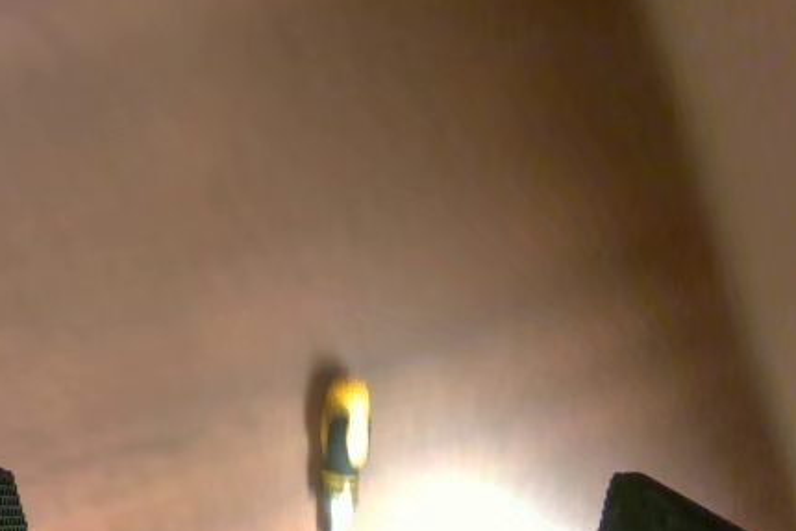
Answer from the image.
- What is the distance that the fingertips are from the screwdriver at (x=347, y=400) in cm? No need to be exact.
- about 28cm
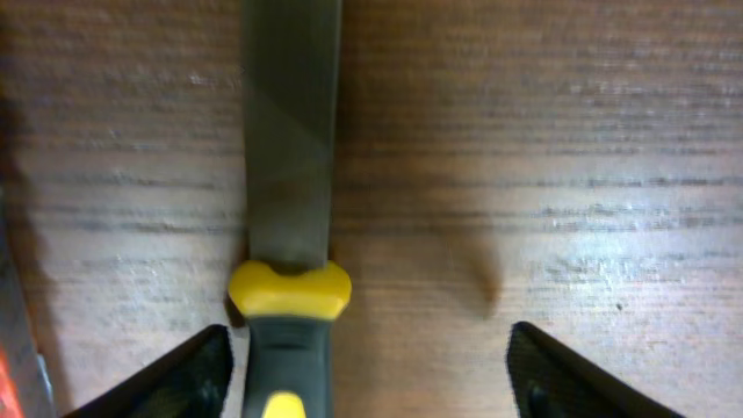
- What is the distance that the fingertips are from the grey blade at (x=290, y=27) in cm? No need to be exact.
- about 7cm
